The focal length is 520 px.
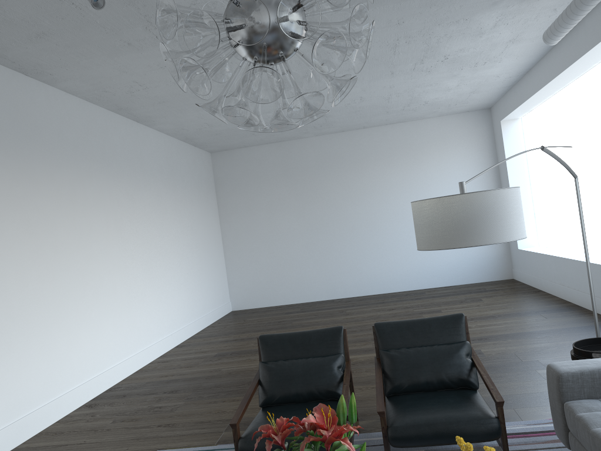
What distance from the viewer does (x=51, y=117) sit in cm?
528

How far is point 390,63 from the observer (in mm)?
6107

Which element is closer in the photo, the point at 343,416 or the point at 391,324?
the point at 343,416

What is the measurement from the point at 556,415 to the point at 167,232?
243 inches

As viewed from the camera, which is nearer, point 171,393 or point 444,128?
point 171,393

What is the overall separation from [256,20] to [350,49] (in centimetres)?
36

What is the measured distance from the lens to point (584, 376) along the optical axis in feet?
8.51

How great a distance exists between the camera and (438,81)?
7282mm

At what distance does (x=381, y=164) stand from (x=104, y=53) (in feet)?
20.8

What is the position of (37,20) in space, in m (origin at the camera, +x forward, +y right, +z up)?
(3.87, -1.95, 1.53)

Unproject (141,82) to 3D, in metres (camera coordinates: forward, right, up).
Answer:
(5.61, -1.71, 1.54)

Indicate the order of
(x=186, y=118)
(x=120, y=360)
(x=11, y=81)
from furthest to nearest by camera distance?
(x=186, y=118) > (x=120, y=360) > (x=11, y=81)

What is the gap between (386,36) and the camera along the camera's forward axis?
521 cm

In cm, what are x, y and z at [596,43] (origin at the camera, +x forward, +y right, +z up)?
(525, 298, 183)

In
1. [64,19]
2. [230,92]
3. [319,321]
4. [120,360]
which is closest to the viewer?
[64,19]

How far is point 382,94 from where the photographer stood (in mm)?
7560

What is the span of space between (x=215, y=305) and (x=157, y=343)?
2.66 metres

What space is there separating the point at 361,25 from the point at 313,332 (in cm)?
280

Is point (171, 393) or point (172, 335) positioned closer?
point (171, 393)

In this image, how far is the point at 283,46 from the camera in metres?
1.29

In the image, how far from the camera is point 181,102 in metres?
6.58

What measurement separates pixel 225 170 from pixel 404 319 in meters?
5.01

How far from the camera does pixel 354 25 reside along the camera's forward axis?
4.02 ft
